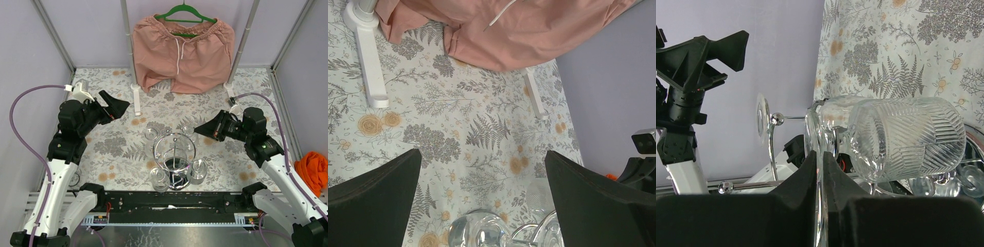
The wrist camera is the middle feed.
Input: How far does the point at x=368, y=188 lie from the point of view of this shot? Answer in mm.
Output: 82 mm
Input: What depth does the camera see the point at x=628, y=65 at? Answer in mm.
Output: 809 mm
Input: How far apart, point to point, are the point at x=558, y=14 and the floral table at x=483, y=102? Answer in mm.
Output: 268 mm
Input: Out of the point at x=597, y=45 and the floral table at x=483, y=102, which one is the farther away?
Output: the point at x=597, y=45
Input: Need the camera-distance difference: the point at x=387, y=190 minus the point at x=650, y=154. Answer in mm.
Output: -308 mm
